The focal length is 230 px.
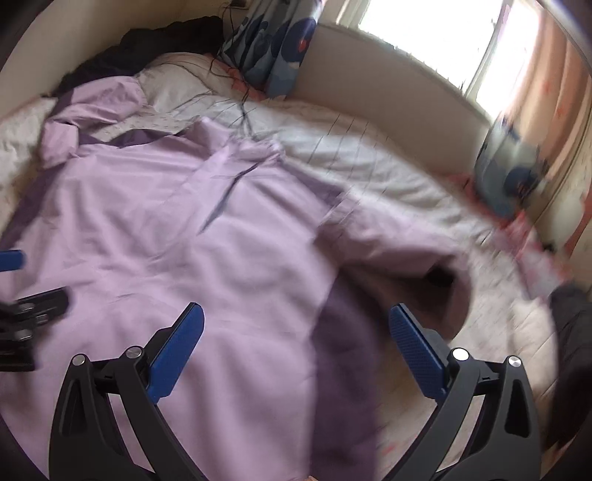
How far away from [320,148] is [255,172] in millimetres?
267

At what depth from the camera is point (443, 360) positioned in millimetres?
61

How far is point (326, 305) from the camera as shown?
0.23 meters

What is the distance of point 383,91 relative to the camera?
2.396 feet

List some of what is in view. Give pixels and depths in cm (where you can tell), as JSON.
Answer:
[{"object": "bed", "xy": [492, 333]}, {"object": "darker purple strip", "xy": [344, 352], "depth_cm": 19.2}]

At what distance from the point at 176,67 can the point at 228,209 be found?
63.1 centimetres

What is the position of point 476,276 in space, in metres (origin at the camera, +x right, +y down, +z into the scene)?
(0.441, 0.086, 0.419)

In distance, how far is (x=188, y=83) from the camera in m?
0.53

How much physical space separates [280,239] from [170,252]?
0.440ft

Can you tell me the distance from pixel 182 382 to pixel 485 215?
1.06 m

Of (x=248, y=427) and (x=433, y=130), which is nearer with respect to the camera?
(x=248, y=427)

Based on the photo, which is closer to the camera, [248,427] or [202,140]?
[248,427]

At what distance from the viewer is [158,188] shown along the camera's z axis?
278mm

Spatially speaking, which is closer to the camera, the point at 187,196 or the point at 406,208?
the point at 187,196

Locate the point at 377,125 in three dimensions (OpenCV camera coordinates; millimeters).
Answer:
(346, -489, 829)

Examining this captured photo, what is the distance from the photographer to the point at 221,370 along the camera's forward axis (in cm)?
14.3

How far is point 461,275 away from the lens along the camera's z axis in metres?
0.21

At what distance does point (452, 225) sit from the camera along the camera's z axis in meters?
0.57
